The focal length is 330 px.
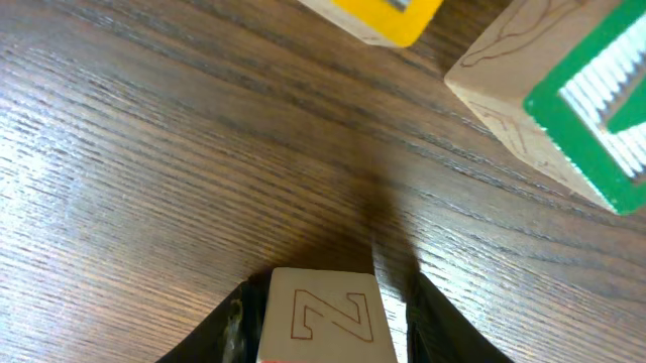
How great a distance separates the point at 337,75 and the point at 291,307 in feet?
0.186

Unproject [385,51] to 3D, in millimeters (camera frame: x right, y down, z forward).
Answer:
(14, -29, 72)

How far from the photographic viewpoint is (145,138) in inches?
3.06

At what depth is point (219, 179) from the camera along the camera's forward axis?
82 mm

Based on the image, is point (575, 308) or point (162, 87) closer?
point (162, 87)

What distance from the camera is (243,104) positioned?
2.96 inches

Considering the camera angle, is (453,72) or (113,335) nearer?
(453,72)

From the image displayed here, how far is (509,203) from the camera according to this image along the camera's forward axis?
0.087 m

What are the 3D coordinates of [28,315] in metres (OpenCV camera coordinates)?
(-0.089, 0.040, 0.098)

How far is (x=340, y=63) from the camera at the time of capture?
72 millimetres

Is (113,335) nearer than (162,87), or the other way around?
(162,87)

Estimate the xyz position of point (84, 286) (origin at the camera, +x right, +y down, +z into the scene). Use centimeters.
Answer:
(-7.0, 3.0, 9.4)

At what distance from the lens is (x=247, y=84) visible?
0.241ft

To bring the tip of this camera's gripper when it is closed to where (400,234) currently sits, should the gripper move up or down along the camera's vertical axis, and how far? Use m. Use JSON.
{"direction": "up", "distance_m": 0.019}

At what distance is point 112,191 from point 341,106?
0.202 feet

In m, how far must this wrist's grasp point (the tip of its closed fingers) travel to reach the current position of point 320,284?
0.009

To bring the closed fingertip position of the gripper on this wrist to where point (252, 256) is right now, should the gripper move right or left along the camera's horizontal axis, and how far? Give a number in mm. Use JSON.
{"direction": "left", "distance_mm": 19}

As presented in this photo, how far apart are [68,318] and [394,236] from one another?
3.99 inches

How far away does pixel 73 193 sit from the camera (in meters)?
0.083

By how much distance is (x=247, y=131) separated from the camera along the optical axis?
7.8 cm

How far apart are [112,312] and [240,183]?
2.38 inches

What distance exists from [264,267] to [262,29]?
0.203ft

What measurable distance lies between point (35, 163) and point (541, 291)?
144 mm

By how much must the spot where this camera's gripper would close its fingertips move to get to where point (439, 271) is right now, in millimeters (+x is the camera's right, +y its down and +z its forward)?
(35, -8, 0)

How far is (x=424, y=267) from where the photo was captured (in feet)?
0.311
